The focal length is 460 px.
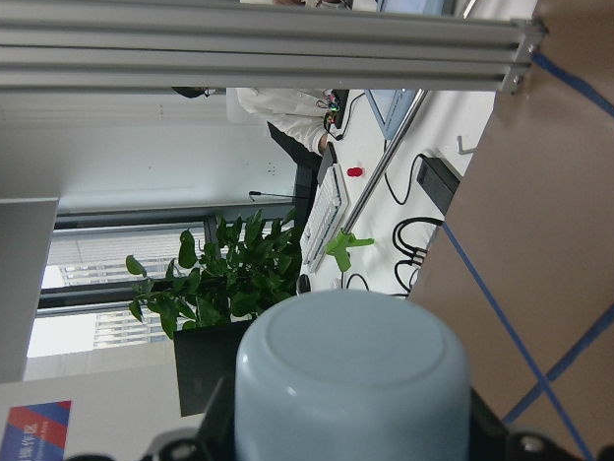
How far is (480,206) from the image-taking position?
548 millimetres

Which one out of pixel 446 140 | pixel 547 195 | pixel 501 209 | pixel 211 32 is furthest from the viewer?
pixel 446 140

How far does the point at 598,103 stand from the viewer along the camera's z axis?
0.385 metres

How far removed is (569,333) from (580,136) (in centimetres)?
18.4

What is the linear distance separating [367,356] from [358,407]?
0.052ft

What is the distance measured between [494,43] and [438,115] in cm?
33.3

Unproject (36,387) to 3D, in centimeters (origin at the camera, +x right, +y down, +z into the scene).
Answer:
(-146.1, 85.0, 246.5)

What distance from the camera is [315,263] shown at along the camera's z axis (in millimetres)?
1460

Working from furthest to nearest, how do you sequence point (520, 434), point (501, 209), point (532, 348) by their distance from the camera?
1. point (501, 209)
2. point (532, 348)
3. point (520, 434)

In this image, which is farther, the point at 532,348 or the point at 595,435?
the point at 532,348

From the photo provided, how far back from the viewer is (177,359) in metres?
0.987

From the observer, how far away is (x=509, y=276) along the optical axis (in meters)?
0.510

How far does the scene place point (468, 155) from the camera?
68.6 centimetres

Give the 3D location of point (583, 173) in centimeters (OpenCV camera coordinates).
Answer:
(24.6, -5.1, 40.7)

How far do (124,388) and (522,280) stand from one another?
2.529m

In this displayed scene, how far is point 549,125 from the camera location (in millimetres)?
438

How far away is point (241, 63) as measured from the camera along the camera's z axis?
14.86 inches

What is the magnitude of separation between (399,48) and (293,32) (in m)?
0.097

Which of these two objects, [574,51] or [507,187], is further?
[507,187]

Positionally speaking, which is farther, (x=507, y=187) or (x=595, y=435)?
(x=507, y=187)

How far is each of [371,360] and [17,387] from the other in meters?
2.934

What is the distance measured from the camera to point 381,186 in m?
0.985

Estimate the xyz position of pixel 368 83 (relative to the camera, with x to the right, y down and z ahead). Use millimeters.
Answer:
(56, -135, 419)
